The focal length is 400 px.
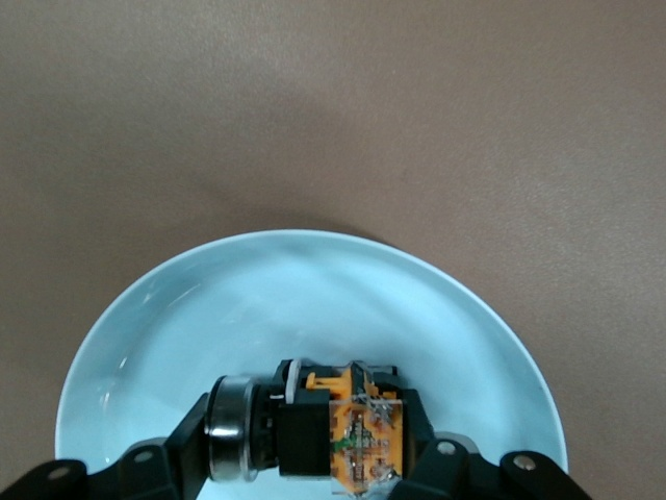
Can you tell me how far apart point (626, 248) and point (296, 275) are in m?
0.117

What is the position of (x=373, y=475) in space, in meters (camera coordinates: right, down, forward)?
(0.012, 0.072, 0.130)

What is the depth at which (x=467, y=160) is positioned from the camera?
0.138m

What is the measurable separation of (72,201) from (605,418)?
0.715 ft

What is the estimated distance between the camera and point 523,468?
100 millimetres

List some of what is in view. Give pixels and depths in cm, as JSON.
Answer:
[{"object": "switch", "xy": [333, 432], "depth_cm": 13.0}]

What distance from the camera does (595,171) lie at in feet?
0.445

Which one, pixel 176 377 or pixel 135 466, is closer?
pixel 135 466

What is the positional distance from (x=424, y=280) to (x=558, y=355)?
60 mm

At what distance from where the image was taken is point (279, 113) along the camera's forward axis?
141 mm

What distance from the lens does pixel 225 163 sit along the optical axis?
0.476ft

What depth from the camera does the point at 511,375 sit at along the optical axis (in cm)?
14.0

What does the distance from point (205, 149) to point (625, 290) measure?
15.8cm

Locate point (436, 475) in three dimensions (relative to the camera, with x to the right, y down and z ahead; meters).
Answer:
(0.025, 0.054, 0.099)

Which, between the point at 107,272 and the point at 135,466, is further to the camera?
the point at 107,272

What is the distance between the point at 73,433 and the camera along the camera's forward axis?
152 millimetres

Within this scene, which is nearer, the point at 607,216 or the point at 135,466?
the point at 135,466

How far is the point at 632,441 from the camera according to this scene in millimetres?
151
